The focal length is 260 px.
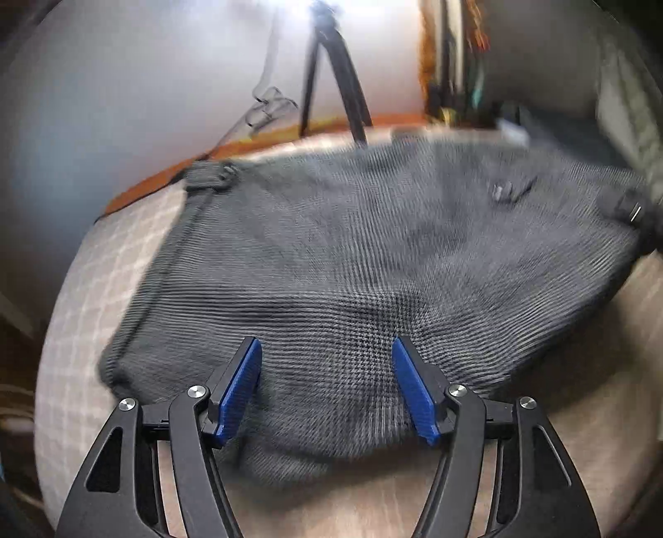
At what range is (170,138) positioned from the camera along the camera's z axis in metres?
0.31

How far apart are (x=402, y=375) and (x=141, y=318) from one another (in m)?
0.15

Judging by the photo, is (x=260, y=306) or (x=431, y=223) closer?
(x=260, y=306)

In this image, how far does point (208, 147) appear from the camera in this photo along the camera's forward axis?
33.3 centimetres

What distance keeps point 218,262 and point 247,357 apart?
0.249 ft

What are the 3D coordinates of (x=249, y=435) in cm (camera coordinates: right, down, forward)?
(-3.2, 6.7, 8.8)

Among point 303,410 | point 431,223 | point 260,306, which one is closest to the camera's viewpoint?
point 303,410

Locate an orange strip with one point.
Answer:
(169,172)

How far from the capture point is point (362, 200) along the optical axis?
0.527 feet

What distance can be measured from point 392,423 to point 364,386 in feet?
0.07

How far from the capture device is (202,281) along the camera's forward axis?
13.7cm

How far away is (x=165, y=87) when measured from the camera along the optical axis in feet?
0.78

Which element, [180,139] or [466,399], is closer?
[466,399]

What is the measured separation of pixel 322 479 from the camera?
8.2 centimetres

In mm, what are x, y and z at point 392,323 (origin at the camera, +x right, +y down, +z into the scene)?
(31, 21, 111)

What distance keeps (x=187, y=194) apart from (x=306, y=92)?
8.22 inches

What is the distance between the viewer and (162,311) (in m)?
0.13

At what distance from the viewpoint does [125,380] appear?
0.10 m
